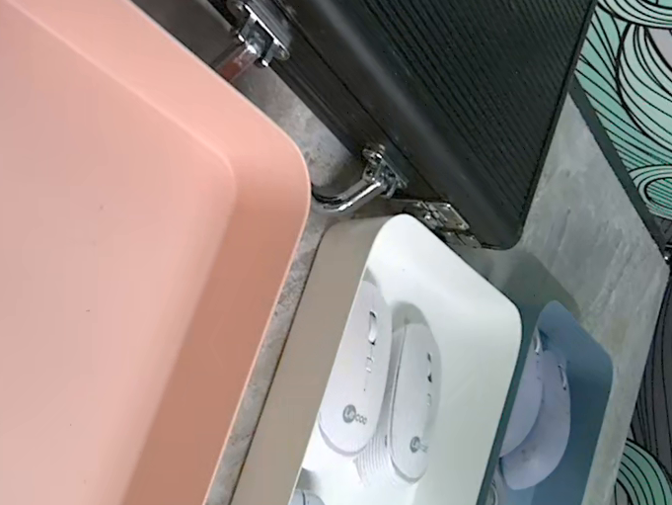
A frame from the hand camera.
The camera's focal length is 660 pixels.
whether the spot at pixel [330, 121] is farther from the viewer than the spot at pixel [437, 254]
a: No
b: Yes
a
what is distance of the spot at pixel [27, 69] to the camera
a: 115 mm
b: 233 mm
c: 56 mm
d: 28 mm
b
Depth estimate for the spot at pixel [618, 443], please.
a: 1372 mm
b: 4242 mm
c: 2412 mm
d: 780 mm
d
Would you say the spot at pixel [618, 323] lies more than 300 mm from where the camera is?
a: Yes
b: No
a
